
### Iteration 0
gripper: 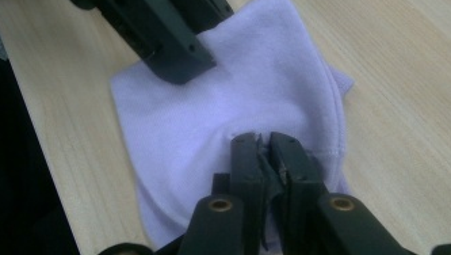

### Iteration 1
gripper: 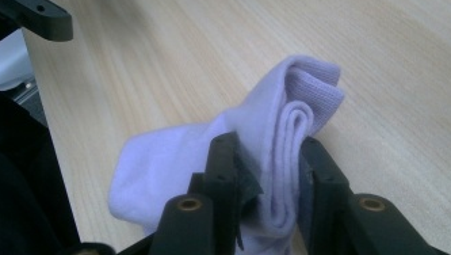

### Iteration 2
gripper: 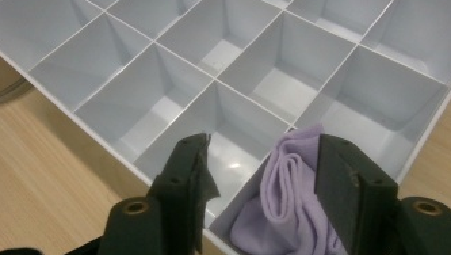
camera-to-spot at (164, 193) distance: 3 inches
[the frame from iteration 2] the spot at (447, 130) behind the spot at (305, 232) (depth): 3 inches
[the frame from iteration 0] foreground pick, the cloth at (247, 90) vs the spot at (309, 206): The spot at (309, 206)
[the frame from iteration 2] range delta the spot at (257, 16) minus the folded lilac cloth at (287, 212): 4 inches
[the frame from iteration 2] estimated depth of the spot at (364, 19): 10 inches
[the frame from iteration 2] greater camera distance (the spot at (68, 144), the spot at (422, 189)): The spot at (68, 144)
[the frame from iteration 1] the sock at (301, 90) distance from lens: 4 inches
